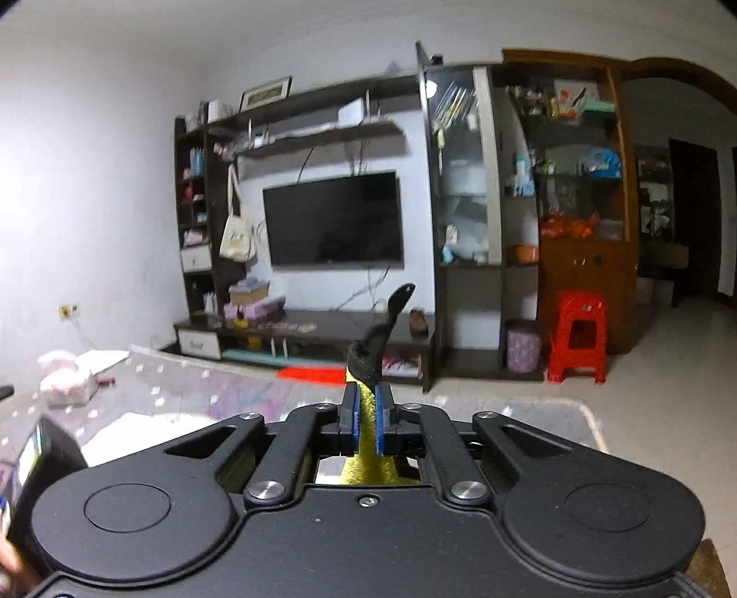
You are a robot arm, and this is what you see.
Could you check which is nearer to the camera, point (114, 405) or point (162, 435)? point (162, 435)
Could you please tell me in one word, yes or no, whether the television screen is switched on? No
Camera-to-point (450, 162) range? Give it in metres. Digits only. 1.82
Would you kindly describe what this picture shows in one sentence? A black gripper holds a yellow and black item in front of a table with a patterned cover, in a living room with a wall-mounted television, dark shelving, a wooden cabinet and a red plastic stool.
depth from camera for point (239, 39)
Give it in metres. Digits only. 2.25
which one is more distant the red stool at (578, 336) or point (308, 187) point (308, 187)
